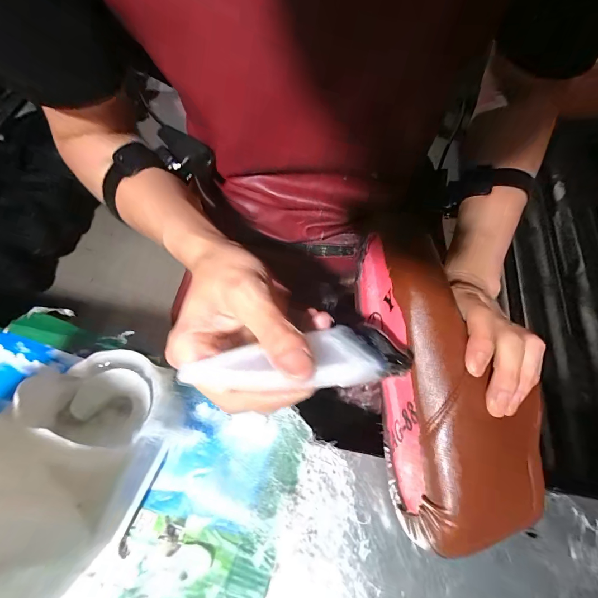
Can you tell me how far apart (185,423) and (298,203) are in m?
0.252

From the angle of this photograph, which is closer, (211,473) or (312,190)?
(211,473)

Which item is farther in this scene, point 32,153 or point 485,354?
point 32,153

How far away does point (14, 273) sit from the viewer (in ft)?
3.838

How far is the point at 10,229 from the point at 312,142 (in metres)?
1.367

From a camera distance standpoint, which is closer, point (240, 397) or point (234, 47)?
point (240, 397)

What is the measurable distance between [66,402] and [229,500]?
0.513ft

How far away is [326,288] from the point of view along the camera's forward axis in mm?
464

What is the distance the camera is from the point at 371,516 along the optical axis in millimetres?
273

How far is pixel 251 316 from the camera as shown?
0.648 ft

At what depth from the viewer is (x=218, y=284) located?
206 mm

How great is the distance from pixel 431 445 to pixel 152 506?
0.226 metres

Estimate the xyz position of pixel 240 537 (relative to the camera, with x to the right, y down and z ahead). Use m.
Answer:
(-0.046, 0.187, 0.255)

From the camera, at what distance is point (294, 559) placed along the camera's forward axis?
0.834 feet

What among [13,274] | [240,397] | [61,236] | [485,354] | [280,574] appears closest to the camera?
[240,397]

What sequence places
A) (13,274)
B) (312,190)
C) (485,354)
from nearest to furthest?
(485,354), (312,190), (13,274)

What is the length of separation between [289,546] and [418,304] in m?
0.213

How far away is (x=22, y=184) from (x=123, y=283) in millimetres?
536

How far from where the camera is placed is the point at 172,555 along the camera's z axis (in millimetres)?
248

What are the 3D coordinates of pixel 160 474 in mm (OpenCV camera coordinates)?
(-118, 149, 275)

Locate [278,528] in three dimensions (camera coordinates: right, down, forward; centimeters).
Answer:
(-1.6, 18.2, 25.7)

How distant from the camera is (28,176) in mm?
1198

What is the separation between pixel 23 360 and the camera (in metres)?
0.330
